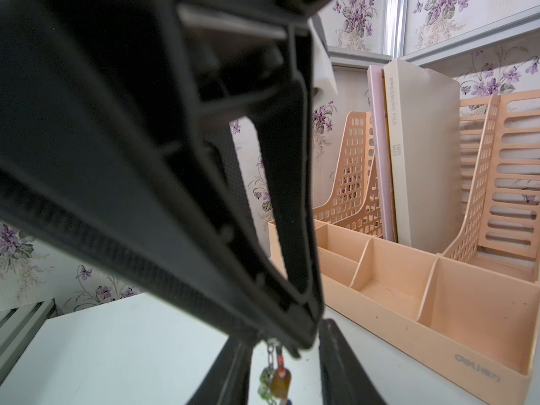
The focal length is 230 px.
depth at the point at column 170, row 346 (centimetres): 29
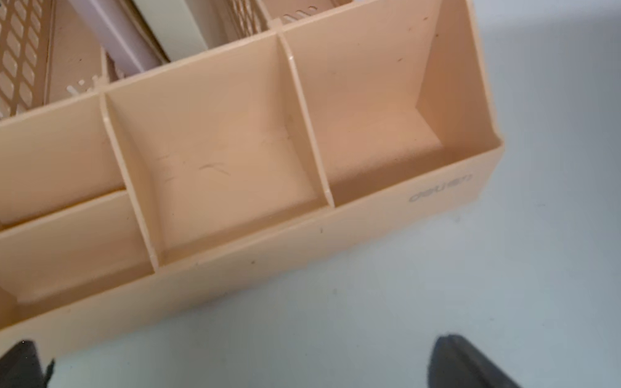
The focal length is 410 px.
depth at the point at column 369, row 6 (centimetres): 18
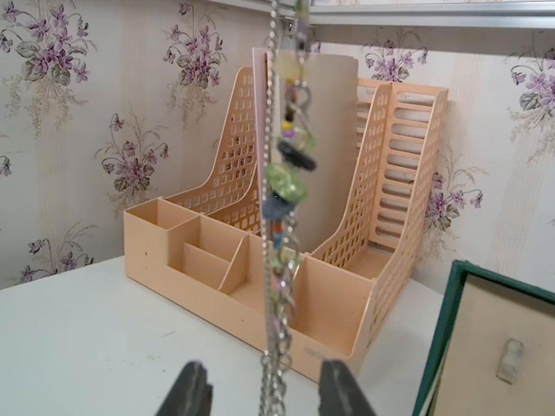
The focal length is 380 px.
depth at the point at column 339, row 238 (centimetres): 56
